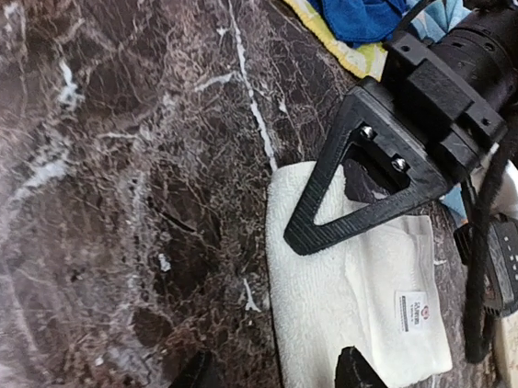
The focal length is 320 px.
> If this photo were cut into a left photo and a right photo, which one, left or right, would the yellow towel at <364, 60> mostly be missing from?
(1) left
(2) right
1
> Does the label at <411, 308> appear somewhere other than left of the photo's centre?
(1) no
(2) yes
2
